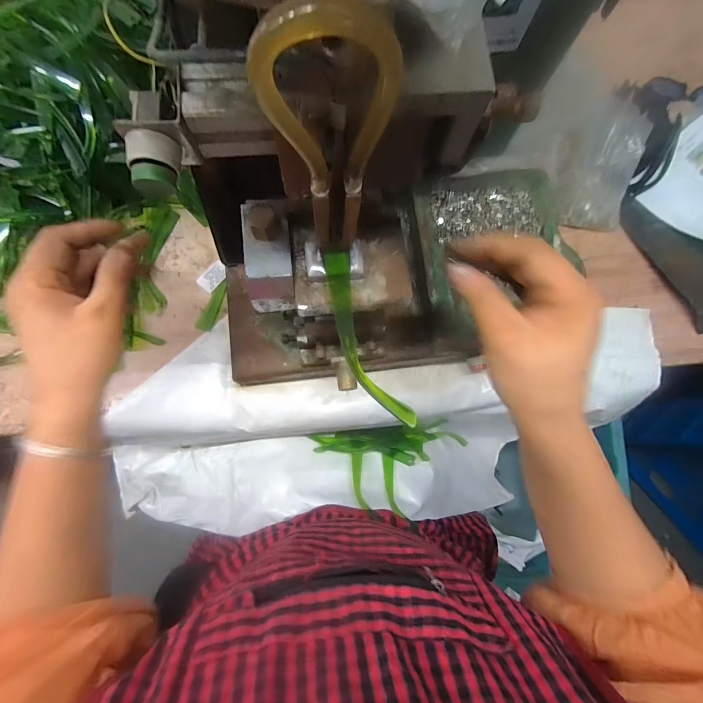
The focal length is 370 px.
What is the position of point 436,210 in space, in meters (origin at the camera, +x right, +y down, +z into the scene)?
(0.089, -0.148, 0.389)

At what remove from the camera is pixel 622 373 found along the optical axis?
17.07 inches

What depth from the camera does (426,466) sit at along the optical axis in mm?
488

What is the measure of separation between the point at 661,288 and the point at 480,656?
0.477 meters

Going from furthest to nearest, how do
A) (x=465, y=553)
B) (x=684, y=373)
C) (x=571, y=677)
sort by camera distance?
1. (x=684, y=373)
2. (x=465, y=553)
3. (x=571, y=677)

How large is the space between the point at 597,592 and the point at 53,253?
442 millimetres

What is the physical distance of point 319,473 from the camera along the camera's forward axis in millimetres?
456

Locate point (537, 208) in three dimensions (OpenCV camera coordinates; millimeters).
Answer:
(199, -153, 396)

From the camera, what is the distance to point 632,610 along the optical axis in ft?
0.810

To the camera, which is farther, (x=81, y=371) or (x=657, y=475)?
(x=657, y=475)

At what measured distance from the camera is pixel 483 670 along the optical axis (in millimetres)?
216

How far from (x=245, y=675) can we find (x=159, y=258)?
0.400m

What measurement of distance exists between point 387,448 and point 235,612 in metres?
0.282

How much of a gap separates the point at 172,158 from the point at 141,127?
0.052ft

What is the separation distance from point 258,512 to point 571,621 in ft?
1.060

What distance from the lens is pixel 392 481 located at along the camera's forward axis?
18.76 inches

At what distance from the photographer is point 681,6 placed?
0.578 meters

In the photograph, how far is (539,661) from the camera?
0.746ft

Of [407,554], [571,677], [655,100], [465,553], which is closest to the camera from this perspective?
[571,677]

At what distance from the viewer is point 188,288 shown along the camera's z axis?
1.404 feet

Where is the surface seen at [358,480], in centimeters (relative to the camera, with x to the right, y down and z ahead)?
(0.8, 15.9, 45.6)

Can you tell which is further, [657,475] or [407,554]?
[657,475]

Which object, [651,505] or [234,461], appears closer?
[234,461]
